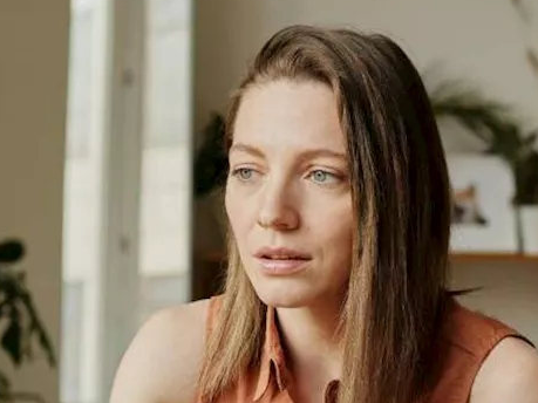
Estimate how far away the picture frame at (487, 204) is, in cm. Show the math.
Opposite edges: (483, 154), (483, 254)
True size ≈ 26.0 cm
Size in the image = 254 − 154 = 100 px
Focal length ≈ 1520 px
Distance from the camera = focal length × true size / size in the image = 1520 × 26.0 / 100 = 395.2 cm
